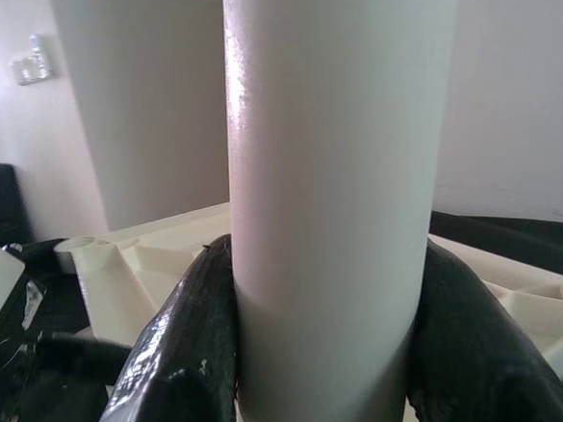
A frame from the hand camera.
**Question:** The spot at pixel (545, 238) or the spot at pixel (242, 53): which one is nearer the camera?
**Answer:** the spot at pixel (242, 53)

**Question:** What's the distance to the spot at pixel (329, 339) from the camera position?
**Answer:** roughly 6.2 cm

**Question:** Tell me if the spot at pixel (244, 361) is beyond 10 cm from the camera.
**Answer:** nope

